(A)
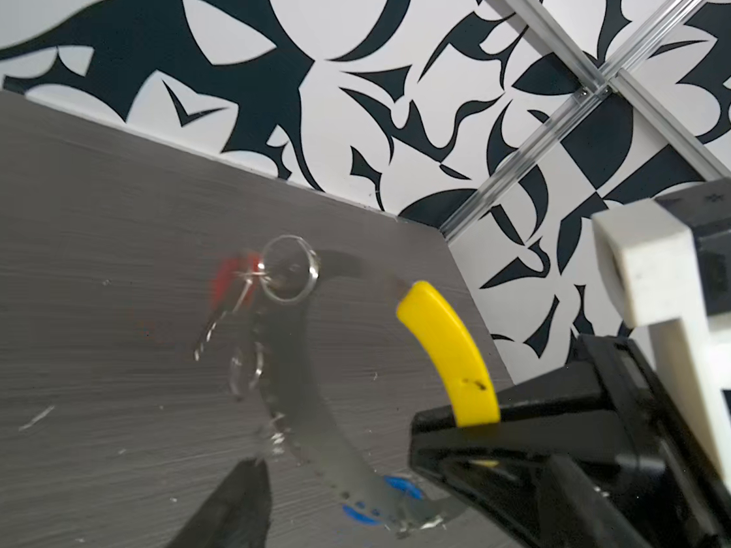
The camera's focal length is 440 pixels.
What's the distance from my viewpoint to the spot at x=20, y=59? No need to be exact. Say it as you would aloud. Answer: four hundred ninety millimetres
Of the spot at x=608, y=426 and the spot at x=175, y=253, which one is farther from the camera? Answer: the spot at x=175, y=253
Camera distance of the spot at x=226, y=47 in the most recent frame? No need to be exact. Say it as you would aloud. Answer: five hundred forty-three millimetres
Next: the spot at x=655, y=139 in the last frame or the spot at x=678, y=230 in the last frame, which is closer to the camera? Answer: the spot at x=678, y=230 in the last frame
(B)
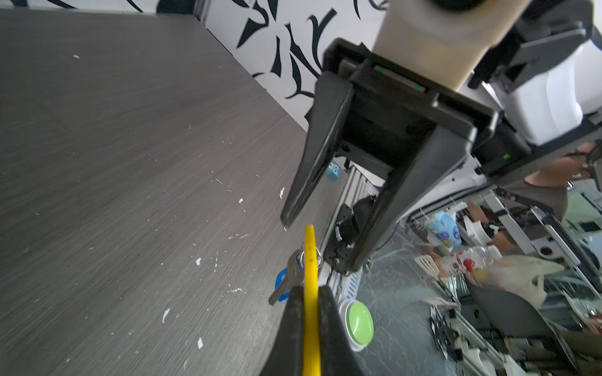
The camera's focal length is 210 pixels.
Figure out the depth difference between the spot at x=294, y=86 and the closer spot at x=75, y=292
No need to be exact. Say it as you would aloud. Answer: four hundred ninety-six millimetres
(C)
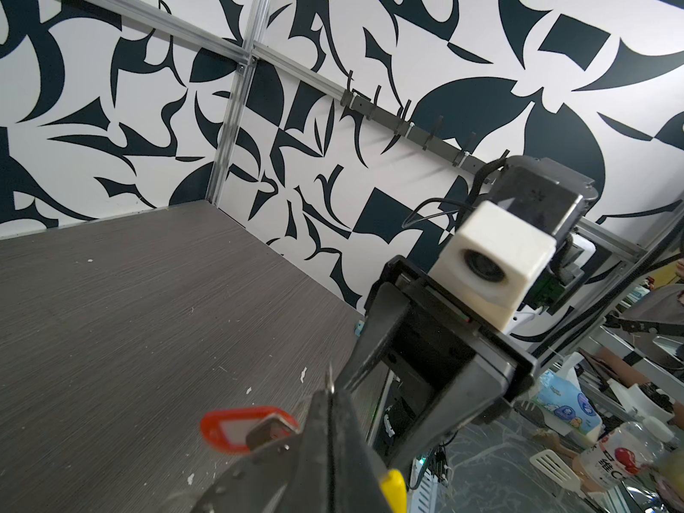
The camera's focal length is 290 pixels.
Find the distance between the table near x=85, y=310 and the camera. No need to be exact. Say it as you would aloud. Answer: four hundred fifty-four millimetres
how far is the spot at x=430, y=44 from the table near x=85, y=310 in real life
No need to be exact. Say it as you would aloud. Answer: eight hundred twenty-nine millimetres
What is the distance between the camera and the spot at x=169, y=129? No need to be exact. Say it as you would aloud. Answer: six hundred ninety-three millimetres
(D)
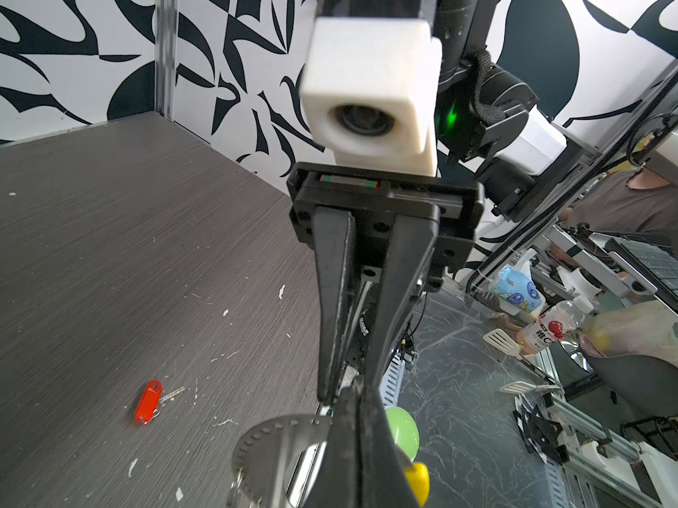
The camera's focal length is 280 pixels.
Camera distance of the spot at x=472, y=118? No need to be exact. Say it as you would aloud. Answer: one hundred ninety-five millimetres
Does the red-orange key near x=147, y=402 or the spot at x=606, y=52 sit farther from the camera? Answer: the spot at x=606, y=52
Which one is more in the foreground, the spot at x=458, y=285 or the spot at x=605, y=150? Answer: the spot at x=605, y=150
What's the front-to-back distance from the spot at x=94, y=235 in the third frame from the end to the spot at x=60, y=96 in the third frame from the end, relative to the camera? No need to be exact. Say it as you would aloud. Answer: fifty-seven millimetres
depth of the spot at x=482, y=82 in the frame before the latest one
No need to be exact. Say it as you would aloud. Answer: six hundred twenty millimetres
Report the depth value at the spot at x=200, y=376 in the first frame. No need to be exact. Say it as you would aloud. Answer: four hundred thirty-eight millimetres
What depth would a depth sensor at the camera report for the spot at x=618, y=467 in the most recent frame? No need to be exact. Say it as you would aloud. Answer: six hundred sixteen millimetres
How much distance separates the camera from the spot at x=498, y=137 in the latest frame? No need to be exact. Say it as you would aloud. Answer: two hundred seven millimetres
